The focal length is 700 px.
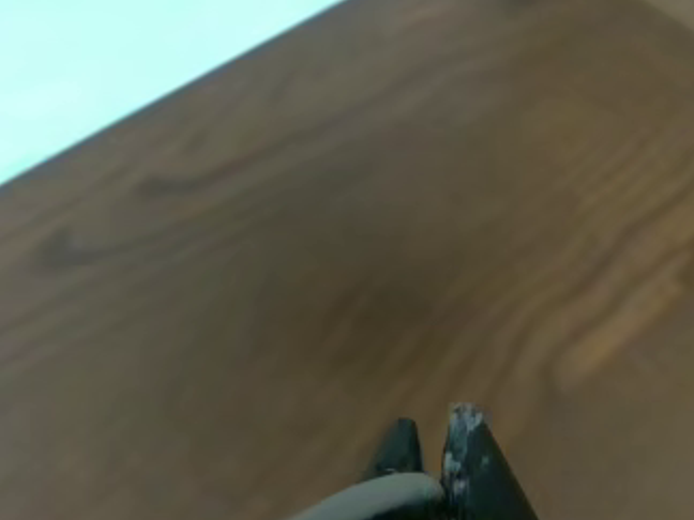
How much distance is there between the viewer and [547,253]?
1.362ft

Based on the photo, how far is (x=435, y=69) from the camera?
0.513m

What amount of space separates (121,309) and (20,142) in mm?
147

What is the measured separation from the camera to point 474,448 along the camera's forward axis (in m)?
0.083

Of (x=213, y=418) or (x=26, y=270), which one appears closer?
(x=213, y=418)

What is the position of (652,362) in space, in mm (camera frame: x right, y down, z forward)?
(168, 57, 368)

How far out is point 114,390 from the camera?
0.406 meters

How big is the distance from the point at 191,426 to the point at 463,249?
0.611 ft

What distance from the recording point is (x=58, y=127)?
0.497 metres

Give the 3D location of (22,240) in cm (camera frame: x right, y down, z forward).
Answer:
(-20.9, -1.3, 47.3)

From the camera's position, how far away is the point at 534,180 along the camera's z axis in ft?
1.462

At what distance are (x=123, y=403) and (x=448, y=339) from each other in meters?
0.184

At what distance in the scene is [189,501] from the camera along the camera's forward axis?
0.366m

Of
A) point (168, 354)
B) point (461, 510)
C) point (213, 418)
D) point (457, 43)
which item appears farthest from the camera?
point (457, 43)

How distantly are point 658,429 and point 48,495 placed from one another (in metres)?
0.319

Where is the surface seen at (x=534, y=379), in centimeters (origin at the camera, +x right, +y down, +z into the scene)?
(10.3, 6.5, 37.4)

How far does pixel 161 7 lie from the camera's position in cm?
48.0

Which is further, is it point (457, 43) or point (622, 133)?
point (457, 43)

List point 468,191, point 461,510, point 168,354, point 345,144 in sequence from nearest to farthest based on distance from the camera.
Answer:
point 461,510 → point 168,354 → point 468,191 → point 345,144

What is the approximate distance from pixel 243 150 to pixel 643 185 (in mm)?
272

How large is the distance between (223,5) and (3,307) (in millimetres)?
251

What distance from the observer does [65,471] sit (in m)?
0.385

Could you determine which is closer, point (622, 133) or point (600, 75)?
point (622, 133)
